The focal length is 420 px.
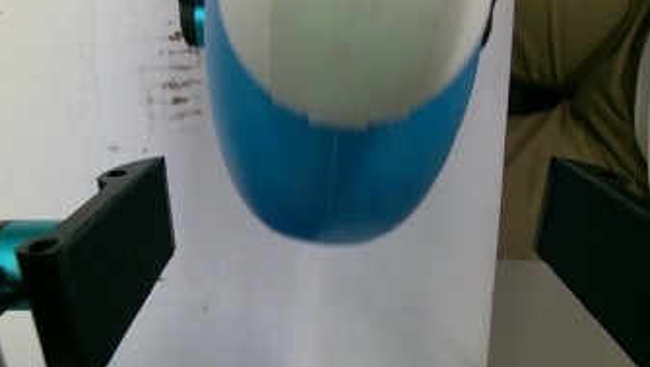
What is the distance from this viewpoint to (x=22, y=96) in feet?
0.981

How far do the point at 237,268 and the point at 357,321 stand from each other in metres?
0.101

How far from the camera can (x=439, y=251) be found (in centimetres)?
32.3

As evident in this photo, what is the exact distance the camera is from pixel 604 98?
0.422 meters

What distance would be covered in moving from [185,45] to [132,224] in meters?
0.245

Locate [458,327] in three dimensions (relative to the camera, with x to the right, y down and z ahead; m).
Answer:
(0.103, 0.111, 0.332)

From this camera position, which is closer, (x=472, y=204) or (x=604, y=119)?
(x=472, y=204)

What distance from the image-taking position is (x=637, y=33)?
394 millimetres

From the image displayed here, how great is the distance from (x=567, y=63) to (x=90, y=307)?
50.7 cm

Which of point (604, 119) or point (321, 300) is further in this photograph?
point (604, 119)

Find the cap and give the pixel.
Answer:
(356, 22)

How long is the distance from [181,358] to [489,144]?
286mm

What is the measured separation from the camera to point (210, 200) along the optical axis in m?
0.313

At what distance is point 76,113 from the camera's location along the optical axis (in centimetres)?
30.2

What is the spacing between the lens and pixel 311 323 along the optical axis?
328 millimetres

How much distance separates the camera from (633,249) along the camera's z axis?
0.250 ft

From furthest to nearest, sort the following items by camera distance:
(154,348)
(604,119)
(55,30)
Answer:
(604,119), (154,348), (55,30)

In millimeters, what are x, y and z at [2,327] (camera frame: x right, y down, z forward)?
(-251, 112, 325)
